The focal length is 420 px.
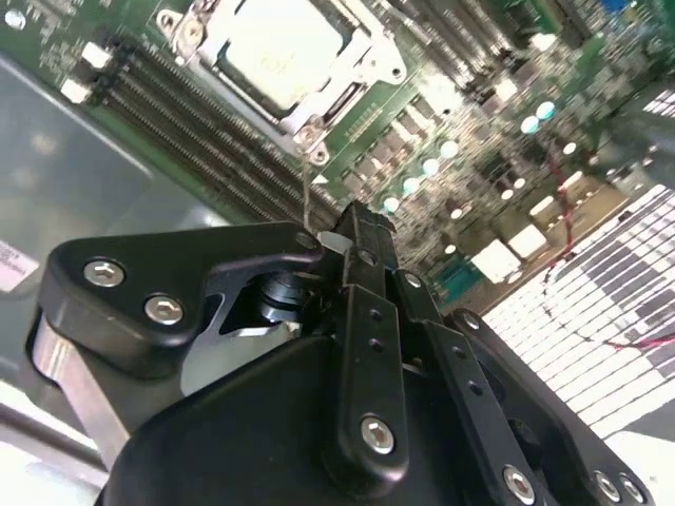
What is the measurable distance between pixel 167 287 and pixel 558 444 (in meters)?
0.084

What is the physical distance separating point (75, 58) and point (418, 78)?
0.542ft

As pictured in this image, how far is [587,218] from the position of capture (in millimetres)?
207

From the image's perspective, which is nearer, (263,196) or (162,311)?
(162,311)

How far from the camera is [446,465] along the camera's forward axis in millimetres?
70

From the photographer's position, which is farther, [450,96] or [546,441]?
[450,96]

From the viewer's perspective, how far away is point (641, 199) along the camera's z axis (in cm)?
19.2

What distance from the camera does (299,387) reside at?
0.238ft

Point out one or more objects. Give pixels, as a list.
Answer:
- thin wire-like rod [306,209]

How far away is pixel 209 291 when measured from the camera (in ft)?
0.281

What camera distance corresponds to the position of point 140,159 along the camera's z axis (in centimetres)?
21.8

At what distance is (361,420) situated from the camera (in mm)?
63

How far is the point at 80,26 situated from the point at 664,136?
10.59 inches

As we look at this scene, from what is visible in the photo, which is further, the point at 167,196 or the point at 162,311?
the point at 167,196

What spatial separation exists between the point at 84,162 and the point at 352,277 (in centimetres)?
18.0

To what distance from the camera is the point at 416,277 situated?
12.7cm

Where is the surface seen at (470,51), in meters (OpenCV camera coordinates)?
(0.064, -0.094, 0.196)

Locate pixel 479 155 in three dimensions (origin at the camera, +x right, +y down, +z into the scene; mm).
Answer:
(76, -51, 221)
